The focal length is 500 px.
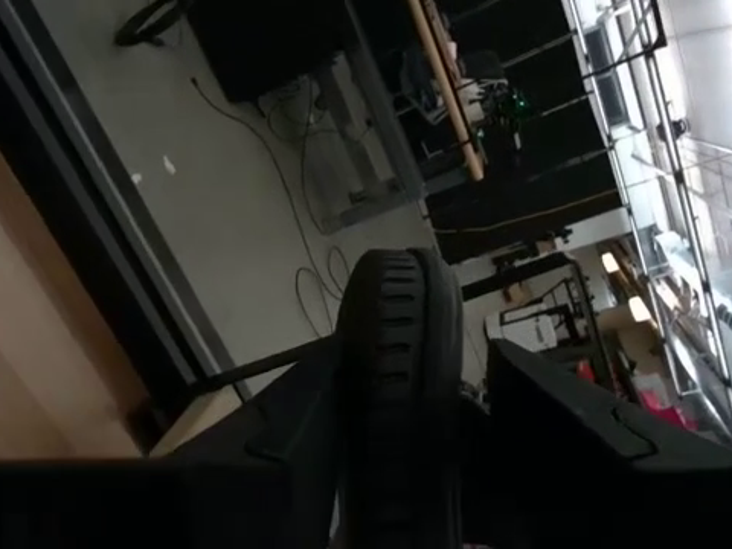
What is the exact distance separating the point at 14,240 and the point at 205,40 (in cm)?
248.1

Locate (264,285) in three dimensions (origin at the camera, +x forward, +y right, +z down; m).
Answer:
(2.112, -0.432, 0.050)

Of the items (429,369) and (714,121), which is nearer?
(429,369)

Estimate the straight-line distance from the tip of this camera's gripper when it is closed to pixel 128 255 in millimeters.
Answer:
150

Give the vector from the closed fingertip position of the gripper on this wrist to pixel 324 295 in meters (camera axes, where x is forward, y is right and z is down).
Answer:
(2.448, -0.227, 0.087)

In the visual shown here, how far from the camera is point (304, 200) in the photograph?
2.724 meters

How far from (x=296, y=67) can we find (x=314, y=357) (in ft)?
8.204

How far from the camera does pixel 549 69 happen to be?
3.692 m

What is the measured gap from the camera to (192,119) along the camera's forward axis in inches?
80.70

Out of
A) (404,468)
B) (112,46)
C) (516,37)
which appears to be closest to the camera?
(404,468)

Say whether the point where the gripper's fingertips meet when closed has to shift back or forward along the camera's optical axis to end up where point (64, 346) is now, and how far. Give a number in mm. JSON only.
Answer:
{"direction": "forward", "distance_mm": 77}

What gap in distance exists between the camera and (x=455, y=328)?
0.307 feet

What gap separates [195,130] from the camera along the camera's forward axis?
6.716 ft

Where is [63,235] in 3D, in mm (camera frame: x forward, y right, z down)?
(195, -119, -15)

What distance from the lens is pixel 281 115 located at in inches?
110.03

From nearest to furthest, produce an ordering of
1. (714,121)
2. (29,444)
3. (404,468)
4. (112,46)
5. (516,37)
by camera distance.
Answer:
(404,468) < (29,444) < (112,46) < (516,37) < (714,121)

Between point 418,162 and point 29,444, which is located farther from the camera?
point 418,162

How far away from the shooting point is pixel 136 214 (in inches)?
62.51

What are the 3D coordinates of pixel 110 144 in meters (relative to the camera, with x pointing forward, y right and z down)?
(1.585, -0.817, -0.417)

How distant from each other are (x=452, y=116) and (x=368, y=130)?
61.7cm

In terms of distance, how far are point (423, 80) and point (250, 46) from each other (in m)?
0.853

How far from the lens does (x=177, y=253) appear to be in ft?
5.568

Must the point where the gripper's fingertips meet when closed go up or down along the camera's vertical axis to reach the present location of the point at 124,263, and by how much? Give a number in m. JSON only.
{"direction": "up", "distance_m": 0.025}

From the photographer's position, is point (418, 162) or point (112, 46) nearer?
point (112, 46)

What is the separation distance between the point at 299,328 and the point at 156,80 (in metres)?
1.174

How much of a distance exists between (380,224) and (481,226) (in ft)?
4.346

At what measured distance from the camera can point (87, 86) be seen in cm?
157.0
